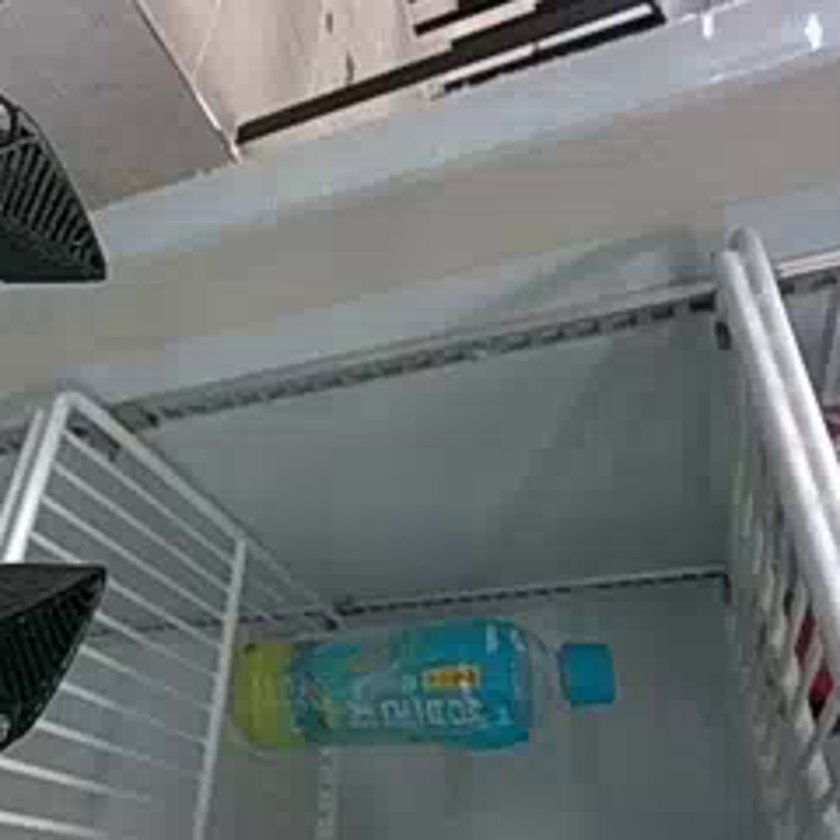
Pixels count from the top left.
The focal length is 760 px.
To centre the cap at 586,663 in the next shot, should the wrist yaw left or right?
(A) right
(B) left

(A)

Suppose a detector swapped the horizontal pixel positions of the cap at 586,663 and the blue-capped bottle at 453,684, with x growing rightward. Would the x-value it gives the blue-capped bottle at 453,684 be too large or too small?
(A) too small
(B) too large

(B)

